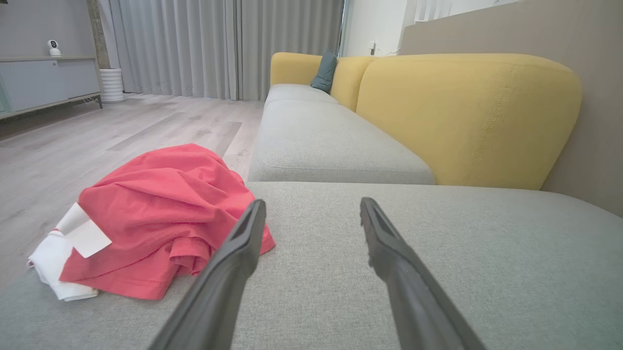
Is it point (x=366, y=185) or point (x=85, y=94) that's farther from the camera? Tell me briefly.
From the camera's viewpoint, the farther of point (x=366, y=185) and point (x=85, y=94) is point (x=85, y=94).

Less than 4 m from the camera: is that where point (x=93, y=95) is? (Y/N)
Y

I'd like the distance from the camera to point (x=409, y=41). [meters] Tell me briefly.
The depth of point (x=409, y=41) is 1.58 m.

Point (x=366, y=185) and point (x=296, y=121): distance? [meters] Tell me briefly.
Going straight from point (x=366, y=185) to point (x=296, y=121) covers 0.56 m.

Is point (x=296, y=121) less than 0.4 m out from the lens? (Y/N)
N

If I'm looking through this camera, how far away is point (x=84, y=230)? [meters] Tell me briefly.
In this image, the depth of point (x=84, y=230) is roughly 0.22 m.

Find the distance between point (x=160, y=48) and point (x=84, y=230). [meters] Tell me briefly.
The distance from point (x=160, y=48) to point (x=84, y=230) is 3.93 m.

